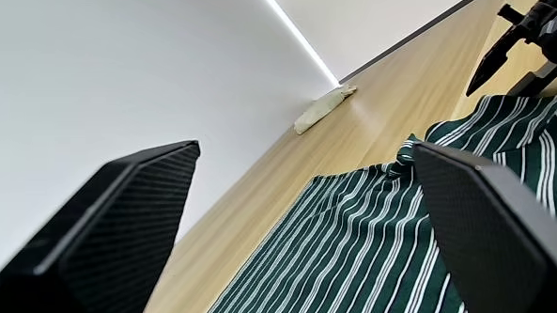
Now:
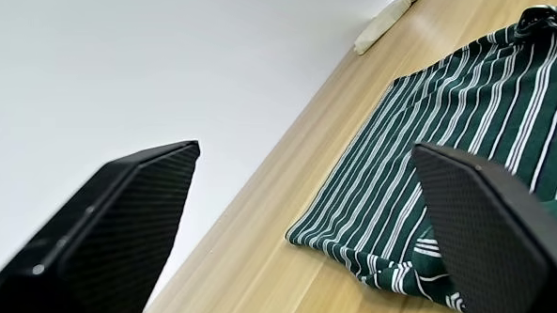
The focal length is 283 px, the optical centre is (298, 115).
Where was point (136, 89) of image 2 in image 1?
[50, 147]
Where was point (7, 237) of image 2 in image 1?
out of view
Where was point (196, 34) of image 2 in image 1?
[135, 95]
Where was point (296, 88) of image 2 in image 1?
[232, 159]
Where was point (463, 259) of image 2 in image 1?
on the gripper
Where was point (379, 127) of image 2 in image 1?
[295, 222]
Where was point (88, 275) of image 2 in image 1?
on the gripper
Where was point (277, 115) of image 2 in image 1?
[208, 186]
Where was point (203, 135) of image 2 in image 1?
hidden
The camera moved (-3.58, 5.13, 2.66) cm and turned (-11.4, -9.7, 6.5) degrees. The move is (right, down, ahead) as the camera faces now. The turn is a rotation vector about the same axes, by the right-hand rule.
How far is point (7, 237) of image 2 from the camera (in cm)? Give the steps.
Same point in image 1: out of view, so can't triangulate
Depth ≈ 52.3 cm
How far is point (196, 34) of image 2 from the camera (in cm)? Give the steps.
Same point in image 1: (135, 95)
Lens distortion: small
Corrected for the turn = (135, 95) rotated by (11.4, 9.7, -6.5) degrees = (186, 56)
Disparity in y = 56 − 34 = 22 px
Pixels from centre = 56 − 115 = -59 px
Depth = (focal length × move down − pixels from centre × move ahead) / disparity = (283 × 5.13 − (-59) × 2.66) / 22 = (1451.79 − (-156.94)) / 22 = 1608.73 / 22 = 73.1 cm
